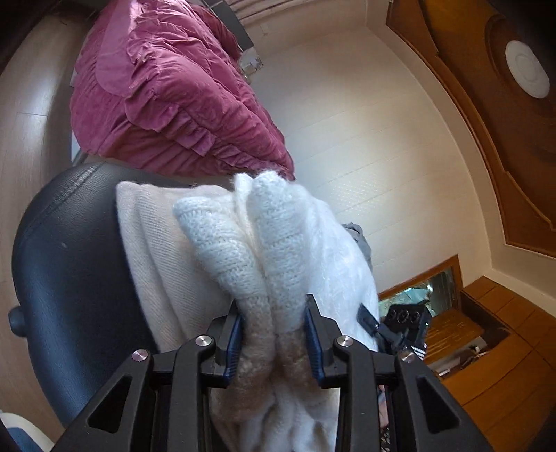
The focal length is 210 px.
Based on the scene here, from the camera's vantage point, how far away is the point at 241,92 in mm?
779

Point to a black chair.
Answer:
[70,261]

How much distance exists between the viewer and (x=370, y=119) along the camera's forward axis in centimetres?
210.3

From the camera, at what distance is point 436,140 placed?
1.887 meters

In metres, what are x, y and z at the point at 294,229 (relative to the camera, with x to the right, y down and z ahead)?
(0.010, -0.007, 0.103)

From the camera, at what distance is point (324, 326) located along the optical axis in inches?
3.53

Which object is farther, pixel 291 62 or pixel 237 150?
pixel 291 62

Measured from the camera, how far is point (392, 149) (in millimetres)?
2100

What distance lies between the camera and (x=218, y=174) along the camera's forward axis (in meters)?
0.811

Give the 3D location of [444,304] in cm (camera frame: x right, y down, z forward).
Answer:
(242.9, 86.6, 224.1)

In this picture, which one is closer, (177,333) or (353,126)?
(177,333)

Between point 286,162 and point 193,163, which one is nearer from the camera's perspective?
point 193,163

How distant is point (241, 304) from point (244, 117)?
0.732 meters

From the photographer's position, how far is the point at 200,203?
0.098 m

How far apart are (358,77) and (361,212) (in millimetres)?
1842

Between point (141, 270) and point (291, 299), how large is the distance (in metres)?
0.091

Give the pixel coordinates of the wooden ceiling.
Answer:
[487,104]

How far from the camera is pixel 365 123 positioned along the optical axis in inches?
83.84

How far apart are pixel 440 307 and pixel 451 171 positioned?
6.149ft

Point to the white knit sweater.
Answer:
[264, 250]
